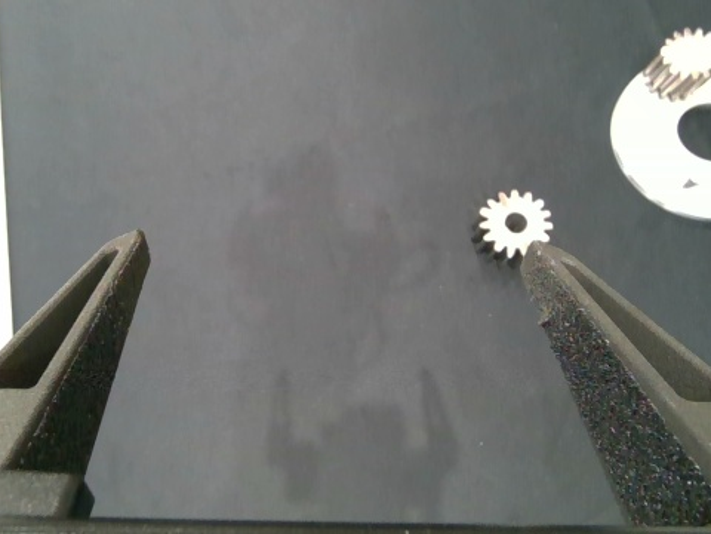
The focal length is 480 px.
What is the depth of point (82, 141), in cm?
44.0
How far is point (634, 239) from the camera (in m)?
0.359
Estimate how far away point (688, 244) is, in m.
0.353
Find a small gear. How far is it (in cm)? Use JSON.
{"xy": [514, 224], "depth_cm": 35.4}
